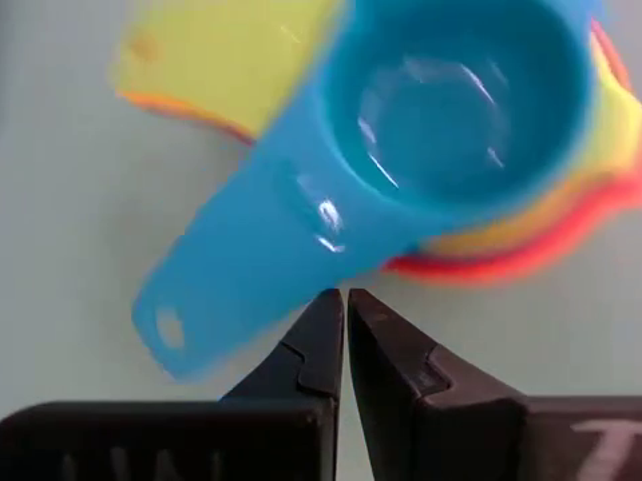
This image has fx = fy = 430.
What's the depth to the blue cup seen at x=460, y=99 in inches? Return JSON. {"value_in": 4.5}
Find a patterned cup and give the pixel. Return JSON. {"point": null}
